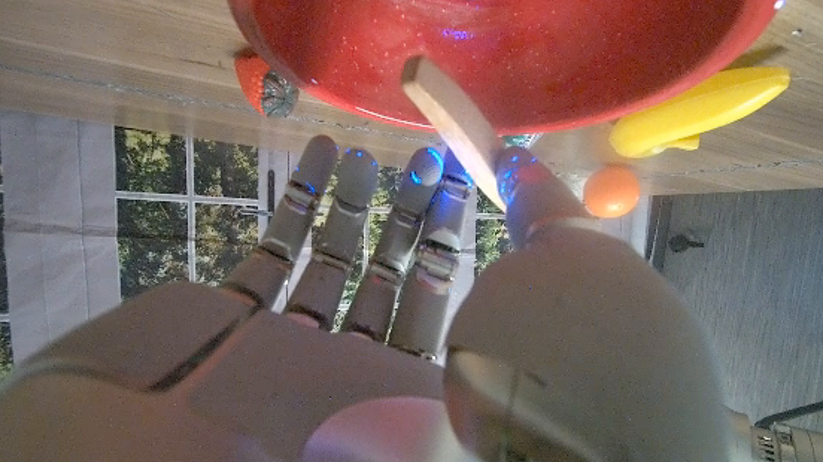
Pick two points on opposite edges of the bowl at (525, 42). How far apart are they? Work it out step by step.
Physical span ≈ 16.0 cm
Edge pixels: (260, 54), (740, 54)
Span in the image = 740 − 260 = 480 px
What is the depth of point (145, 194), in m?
0.600
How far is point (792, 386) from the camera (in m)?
1.376
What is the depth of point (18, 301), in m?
0.566
